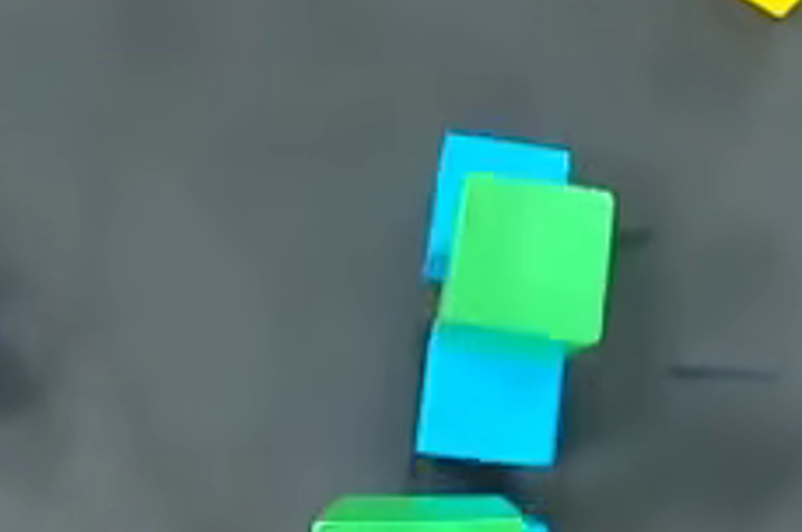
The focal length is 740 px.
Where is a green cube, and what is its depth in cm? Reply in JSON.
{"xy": [530, 271], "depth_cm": 13.5}
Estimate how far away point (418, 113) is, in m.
0.20
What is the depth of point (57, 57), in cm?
19.9
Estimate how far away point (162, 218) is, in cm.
19.3
